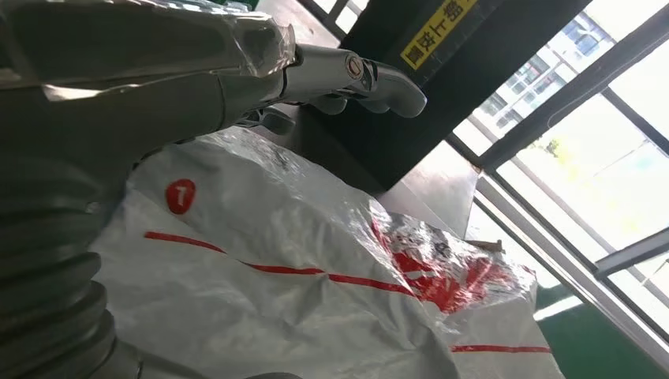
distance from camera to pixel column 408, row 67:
13 in
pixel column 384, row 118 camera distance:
15 in
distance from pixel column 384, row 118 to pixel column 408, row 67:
2 in
